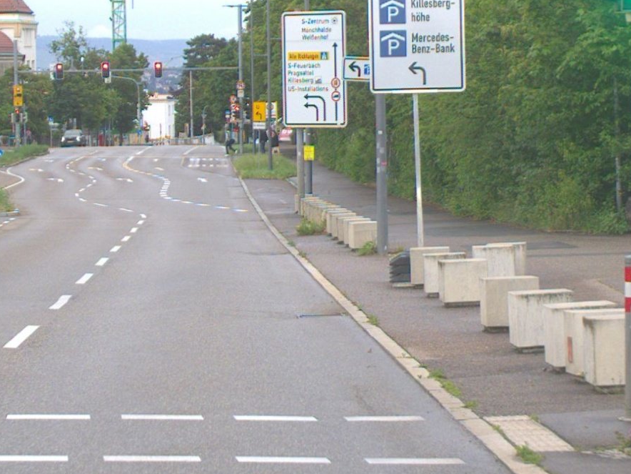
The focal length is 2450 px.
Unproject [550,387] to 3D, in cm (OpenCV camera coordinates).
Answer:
(167, 106, 1750)

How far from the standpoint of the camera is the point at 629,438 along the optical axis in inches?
554

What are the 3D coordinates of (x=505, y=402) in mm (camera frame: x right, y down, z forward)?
(1263, 1096, 16368)

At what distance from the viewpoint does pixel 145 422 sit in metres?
15.2

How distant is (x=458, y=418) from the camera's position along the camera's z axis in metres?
15.5

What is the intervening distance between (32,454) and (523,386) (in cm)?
534

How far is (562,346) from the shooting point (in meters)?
20.6

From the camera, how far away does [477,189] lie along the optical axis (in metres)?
61.2

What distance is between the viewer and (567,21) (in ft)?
158

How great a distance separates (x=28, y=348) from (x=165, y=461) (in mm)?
8051

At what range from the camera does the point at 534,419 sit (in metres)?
15.3

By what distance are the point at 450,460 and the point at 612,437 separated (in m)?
1.29

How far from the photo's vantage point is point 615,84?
4816cm

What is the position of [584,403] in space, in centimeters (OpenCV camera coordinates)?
(174, 107, 1592)

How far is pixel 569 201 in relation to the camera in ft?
158
